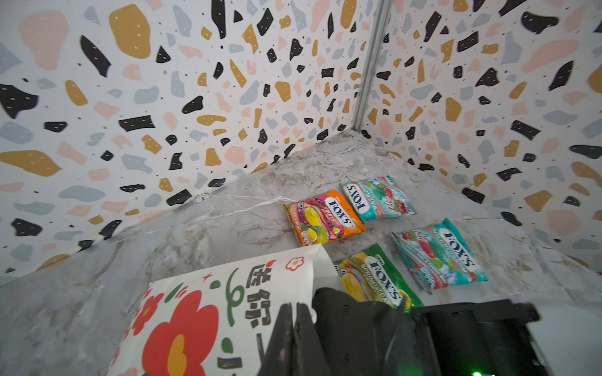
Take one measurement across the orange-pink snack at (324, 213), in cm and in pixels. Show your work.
Real span ≈ 11.9 cm
Opposite edges: (318, 195), (333, 241)
Span in the image = √((333 - 318)² + (241 - 195)²) = 48 px
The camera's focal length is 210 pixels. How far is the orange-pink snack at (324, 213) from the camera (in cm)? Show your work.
Distance = focal length · real span / span in the image = 210 · 11.9 / 48 = 52.1 cm
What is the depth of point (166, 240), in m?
0.462
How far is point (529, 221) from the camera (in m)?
0.549
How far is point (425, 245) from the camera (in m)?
0.436
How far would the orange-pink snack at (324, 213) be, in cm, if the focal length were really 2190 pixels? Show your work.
Distance = focal length · real span / span in the image = 2190 · 11.9 / 48 = 542.9 cm
